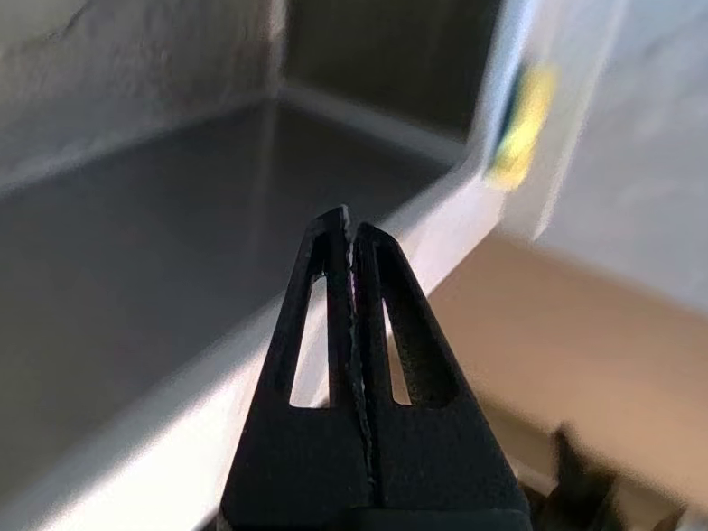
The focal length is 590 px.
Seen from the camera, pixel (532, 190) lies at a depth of 62 cm.
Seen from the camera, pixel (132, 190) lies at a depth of 40 cm.
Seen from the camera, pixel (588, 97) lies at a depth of 56 cm.
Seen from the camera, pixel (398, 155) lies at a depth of 51 cm.
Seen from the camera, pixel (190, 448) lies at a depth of 27 cm.
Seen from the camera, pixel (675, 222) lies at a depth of 57 cm.
